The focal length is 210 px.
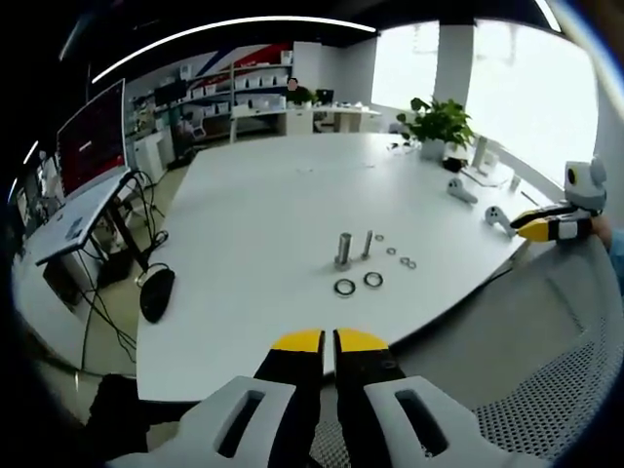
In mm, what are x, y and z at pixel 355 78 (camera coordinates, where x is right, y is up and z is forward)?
(745, 3815, 3844)

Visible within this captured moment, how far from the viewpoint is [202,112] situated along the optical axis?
3886 mm

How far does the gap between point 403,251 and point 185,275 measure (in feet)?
1.438

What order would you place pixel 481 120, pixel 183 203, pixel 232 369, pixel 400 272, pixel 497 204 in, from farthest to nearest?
1. pixel 481 120
2. pixel 497 204
3. pixel 183 203
4. pixel 400 272
5. pixel 232 369

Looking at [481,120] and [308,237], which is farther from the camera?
[481,120]

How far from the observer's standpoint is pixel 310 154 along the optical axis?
0.843 meters

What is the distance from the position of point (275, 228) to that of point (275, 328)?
0.761 ft

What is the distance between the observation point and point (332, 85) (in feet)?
14.433

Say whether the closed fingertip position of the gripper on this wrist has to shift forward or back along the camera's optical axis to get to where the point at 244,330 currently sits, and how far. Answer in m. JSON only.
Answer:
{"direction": "forward", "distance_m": 0.140}

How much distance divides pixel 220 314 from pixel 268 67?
569.4 centimetres

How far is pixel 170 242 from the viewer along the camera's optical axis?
39.5 cm

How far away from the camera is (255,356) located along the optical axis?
236mm

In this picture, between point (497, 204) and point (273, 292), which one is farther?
point (497, 204)

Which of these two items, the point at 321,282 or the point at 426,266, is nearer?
the point at 321,282

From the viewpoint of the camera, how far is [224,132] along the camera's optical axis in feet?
14.451

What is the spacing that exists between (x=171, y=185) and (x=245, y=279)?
3.075 metres

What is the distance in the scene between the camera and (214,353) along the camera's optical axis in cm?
23.0

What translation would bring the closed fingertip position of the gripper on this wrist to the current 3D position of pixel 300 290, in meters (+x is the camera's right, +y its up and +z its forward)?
(-0.036, -0.035, 0.202)

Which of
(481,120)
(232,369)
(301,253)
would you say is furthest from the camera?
(481,120)

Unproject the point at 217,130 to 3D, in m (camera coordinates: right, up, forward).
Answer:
(-2.752, 2.770, 4.302)

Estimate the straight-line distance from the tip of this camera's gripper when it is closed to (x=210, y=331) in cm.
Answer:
23.3

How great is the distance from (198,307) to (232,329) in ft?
0.256

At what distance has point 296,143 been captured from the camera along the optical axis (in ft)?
3.251

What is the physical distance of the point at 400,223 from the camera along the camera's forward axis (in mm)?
475

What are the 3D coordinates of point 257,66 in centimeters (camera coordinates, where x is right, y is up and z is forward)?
(-163.4, 419.0, 358.0)

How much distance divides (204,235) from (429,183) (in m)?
0.743

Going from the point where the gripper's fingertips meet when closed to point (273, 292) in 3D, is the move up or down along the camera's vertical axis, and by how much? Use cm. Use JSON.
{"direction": "down", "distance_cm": 3.8}
